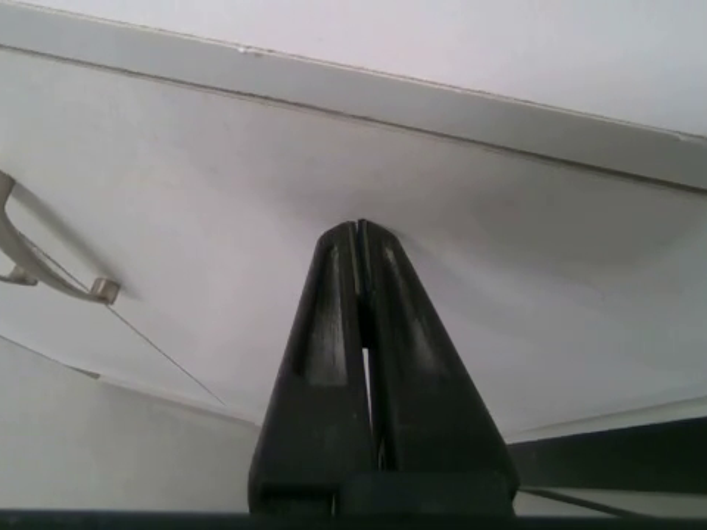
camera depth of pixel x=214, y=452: 0.859m
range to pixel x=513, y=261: 0.135m
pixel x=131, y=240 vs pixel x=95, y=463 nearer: pixel x=131, y=240
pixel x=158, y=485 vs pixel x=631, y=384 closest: pixel x=631, y=384
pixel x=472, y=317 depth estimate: 0.173m
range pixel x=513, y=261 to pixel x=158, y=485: 0.885m
